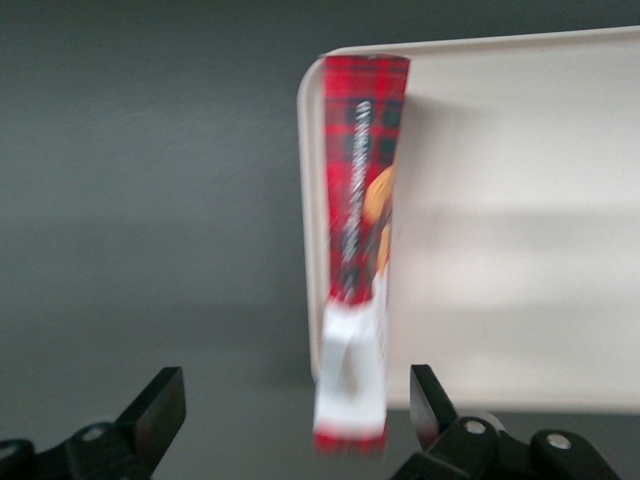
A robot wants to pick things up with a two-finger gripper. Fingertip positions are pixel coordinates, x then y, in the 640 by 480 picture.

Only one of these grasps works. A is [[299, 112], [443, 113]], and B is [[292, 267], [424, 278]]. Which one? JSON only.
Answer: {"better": "B", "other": "off_balance"}

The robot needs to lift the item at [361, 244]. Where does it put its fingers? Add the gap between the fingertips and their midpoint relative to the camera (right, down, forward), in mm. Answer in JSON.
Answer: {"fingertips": [[311, 256], [405, 260]], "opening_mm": 53, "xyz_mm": [20, 8, 221]}

